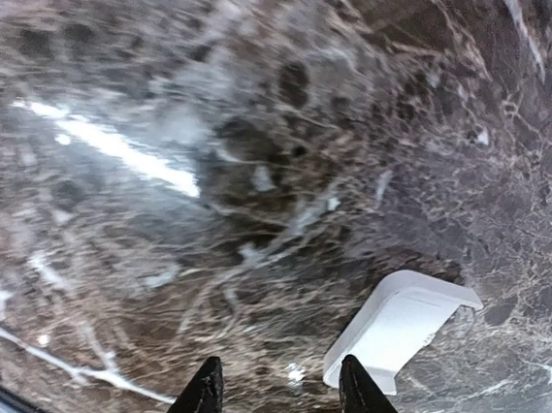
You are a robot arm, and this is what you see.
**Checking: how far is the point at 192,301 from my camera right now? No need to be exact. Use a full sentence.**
The z-distance from the camera to the point at 192,301 is 4 inches.

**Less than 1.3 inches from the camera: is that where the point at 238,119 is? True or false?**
False.

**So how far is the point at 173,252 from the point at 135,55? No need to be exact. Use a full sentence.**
The distance separating the point at 173,252 and the point at 135,55 is roughly 2 inches.

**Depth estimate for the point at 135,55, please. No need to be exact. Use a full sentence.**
The point at 135,55 sits 3 inches from the camera.

